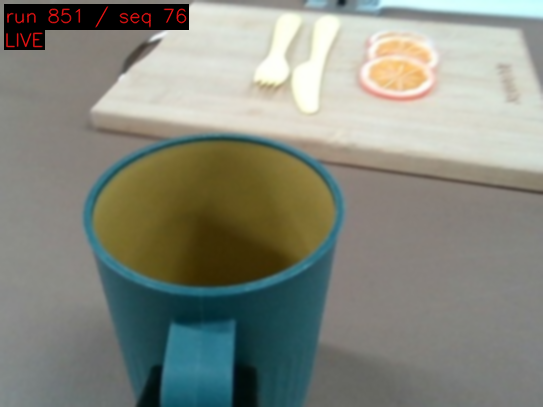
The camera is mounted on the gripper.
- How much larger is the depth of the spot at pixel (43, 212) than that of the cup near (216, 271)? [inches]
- ~4.2 inches
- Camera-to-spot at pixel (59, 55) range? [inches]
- ~19.4 inches
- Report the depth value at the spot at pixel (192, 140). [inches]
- ~7.0 inches
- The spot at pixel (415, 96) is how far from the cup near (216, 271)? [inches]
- ~10.1 inches
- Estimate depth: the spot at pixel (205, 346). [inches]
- ~4.9 inches
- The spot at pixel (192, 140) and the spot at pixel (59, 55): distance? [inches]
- ~15.0 inches
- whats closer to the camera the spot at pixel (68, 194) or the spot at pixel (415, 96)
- The spot at pixel (68, 194)
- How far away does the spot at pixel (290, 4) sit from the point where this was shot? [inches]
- ~23.4 inches
